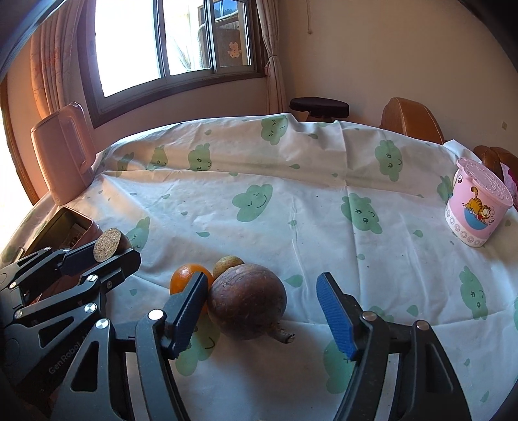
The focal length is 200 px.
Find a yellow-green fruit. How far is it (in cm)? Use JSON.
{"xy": [229, 259], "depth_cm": 14.8}
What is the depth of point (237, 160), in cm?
27.7
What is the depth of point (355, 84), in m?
1.59
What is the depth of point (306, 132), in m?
0.26
